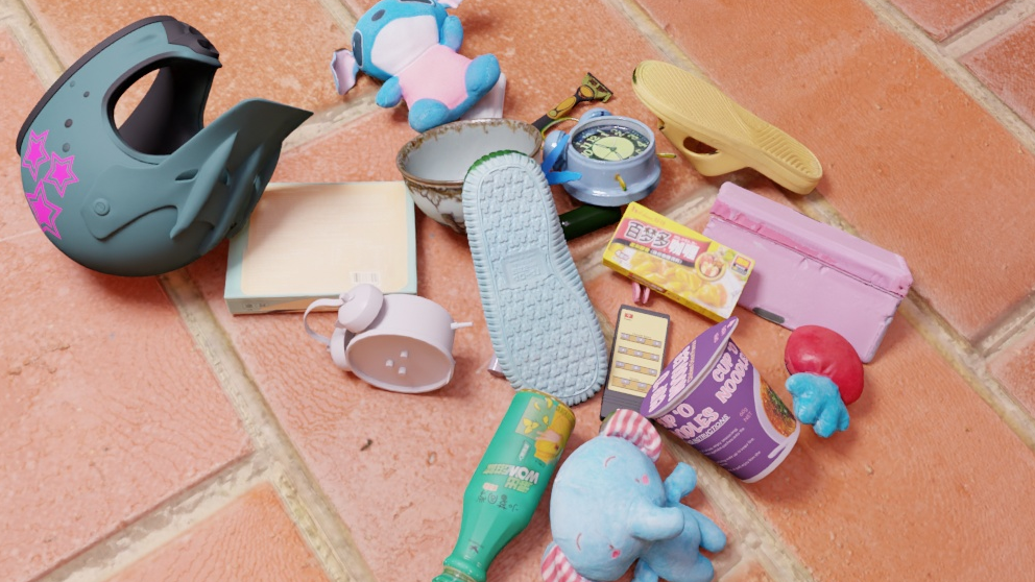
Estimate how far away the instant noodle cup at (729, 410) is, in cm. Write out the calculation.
Endpoints: (675, 355), (791, 451)
Actual size ≈ 14.8 cm
Size in pixels = √((791 - 675)² + (451 - 355)²) = 151 px
Focal length ≈ 960 px
Distance from the camera = focal length × actual size / size in pixels = 960 × 14.8 / 151 = 94.1 cm
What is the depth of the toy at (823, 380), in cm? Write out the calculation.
Endpoints: (823, 327), (823, 437)
Actual size ≈ 11.6 cm
Size in pixels = 437 - 327 = 110 px
Distance from the camera = focal length × actual size / size in pixels = 960 × 11.6 / 110 = 101.2 cm
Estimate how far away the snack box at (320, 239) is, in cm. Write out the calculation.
Endpoints: (229, 247), (416, 247)
Actual size ≈ 20.0 cm
Size in pixels = 416 - 229 = 187 px
Distance from the camera = focal length × actual size / size in pixels = 960 × 20.0 / 187 = 102.7 cm
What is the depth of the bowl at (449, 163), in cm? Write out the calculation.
Endpoints: (424, 213), (523, 121)
Actual size ≈ 14.8 cm
Size in pixels = √((523 - 424)² + (213 - 121)²) = 135 px
Distance from the camera = focal length × actual size / size in pixels = 960 × 14.8 / 135 = 105.2 cm
